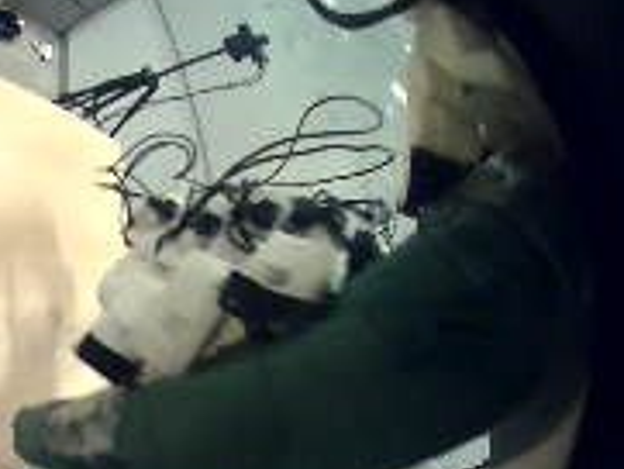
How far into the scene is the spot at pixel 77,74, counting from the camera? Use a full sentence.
Looking through the camera, the spot at pixel 77,74 is about 114.6 cm away.
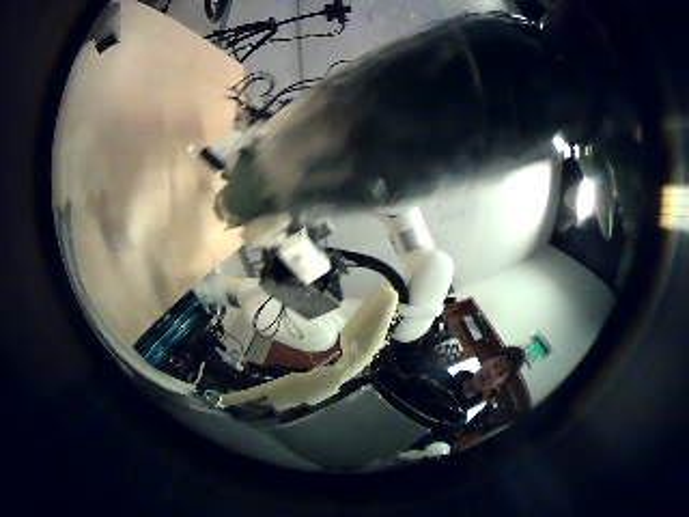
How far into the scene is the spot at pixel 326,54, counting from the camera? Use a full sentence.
Looking through the camera, the spot at pixel 326,54 is about 97.6 cm away.
